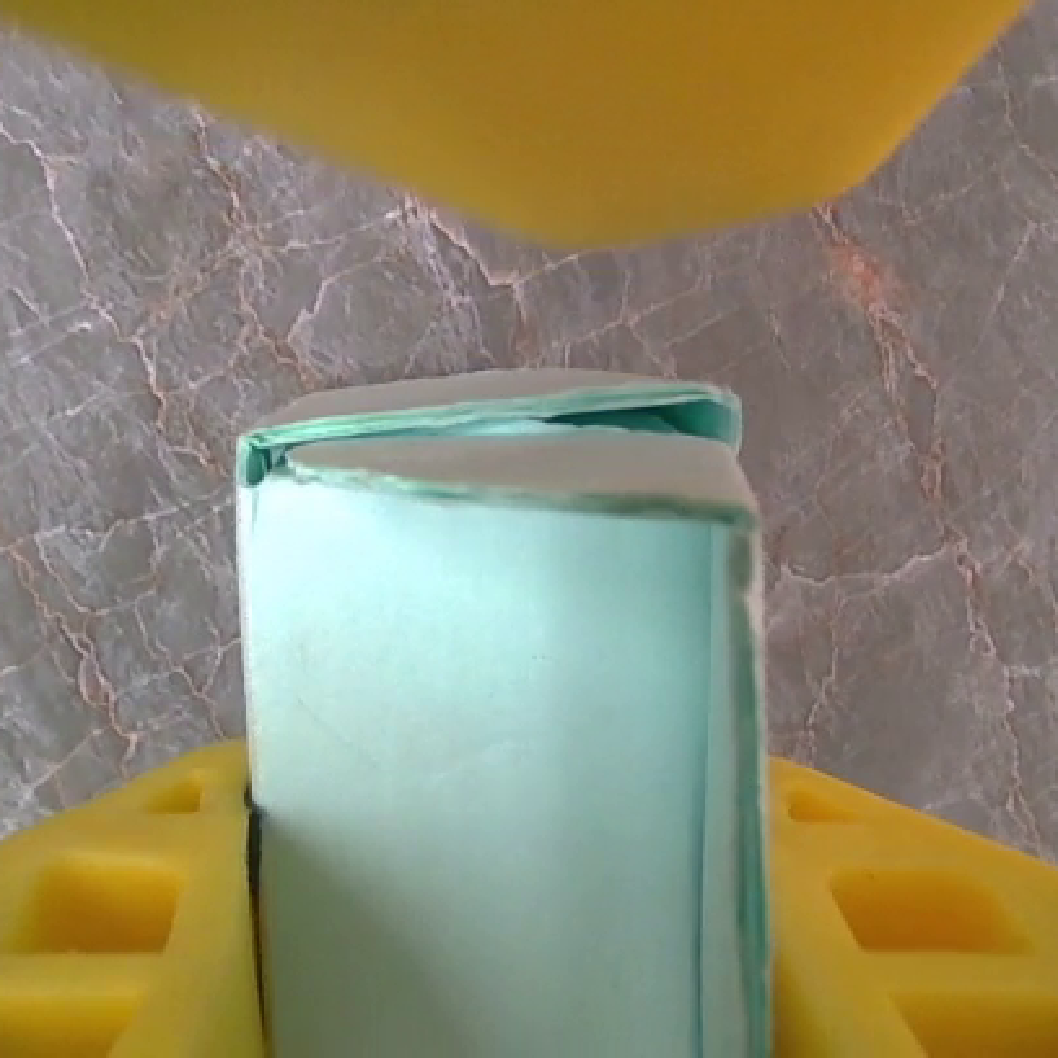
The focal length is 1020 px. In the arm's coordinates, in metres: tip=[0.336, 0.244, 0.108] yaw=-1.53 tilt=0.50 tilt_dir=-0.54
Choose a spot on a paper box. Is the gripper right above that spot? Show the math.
Paper box: pixel (496, 722)
Where the gripper would land: (514, 808)
Gap right in the image ~ -0.006 m
Gap up in the image ~ 0.014 m
Image right, in the arm's axes = (cos(yaw), sin(yaw)) = (cos(-1.53), sin(-1.53)) = (0.041, -0.999)
Image up, in the arm's axes = (-sin(yaw), cos(yaw)) = (0.999, 0.041)
Move = gap right * image right + gap up * image up = -0.006 * (0.041, -0.999) + 0.014 * (0.999, 0.041) = (0.014, 0.007) m
Target = tip + move = (0.336, 0.244) + (0.014, 0.007) = (0.350, 0.251) m
Distance to move = sqrt(0.014**2 + 0.007**2) = 0.016 m
Lined up (within 0.02 m)? 0.016 < 0.02, so yes
